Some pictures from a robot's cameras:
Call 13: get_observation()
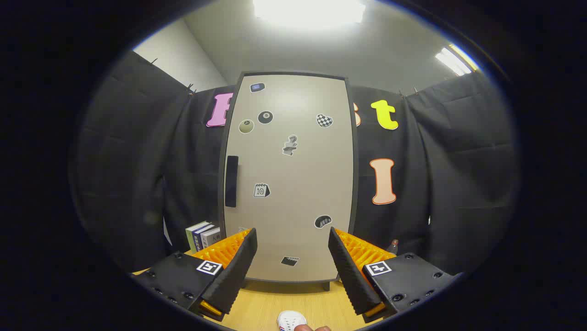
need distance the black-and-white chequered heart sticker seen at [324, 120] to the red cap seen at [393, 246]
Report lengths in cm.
79.9
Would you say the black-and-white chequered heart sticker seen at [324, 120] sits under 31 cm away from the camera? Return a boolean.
false
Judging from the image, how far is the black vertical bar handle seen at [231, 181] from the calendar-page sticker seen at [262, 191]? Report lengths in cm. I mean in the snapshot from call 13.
8.6
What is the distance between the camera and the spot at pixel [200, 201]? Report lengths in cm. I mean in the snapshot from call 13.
82.6
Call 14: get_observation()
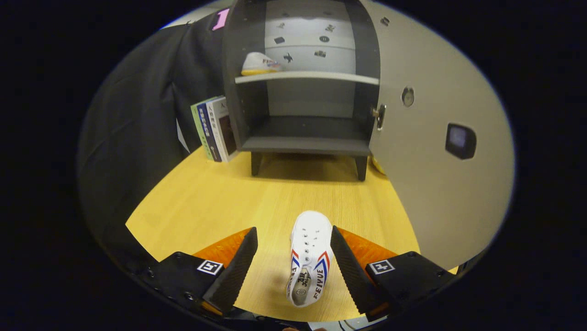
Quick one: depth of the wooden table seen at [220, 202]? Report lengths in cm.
37.0
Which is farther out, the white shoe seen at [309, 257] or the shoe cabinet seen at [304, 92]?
shoe cabinet
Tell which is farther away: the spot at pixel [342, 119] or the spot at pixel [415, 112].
spot at pixel [342, 119]
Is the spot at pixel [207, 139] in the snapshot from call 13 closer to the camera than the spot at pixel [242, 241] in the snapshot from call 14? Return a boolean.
false
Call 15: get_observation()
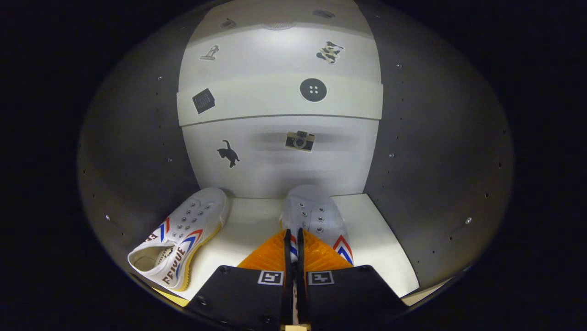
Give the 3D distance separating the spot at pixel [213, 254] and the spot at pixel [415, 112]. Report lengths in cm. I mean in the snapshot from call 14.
28.9
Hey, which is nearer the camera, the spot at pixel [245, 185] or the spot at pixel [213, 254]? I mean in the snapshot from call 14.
spot at pixel [213, 254]
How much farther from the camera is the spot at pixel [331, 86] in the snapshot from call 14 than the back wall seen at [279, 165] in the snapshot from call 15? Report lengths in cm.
23.5
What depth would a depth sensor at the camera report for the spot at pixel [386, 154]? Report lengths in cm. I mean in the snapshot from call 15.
20.6
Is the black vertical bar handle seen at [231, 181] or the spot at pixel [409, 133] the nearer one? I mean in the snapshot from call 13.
black vertical bar handle seen at [231, 181]
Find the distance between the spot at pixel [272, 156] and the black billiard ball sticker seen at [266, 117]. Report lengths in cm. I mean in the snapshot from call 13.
13.4
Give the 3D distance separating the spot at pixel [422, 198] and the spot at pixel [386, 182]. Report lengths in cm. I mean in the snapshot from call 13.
32.9
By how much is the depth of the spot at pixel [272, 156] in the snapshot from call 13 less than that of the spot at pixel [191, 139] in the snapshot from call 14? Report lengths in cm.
36.9
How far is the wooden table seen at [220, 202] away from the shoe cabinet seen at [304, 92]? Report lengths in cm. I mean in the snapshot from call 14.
54.1
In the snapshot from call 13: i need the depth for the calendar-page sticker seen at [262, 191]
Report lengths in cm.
37.9
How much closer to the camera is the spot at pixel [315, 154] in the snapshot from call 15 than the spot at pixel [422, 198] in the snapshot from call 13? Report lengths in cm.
51.3
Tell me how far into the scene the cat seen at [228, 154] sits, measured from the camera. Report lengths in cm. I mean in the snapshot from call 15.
24.0
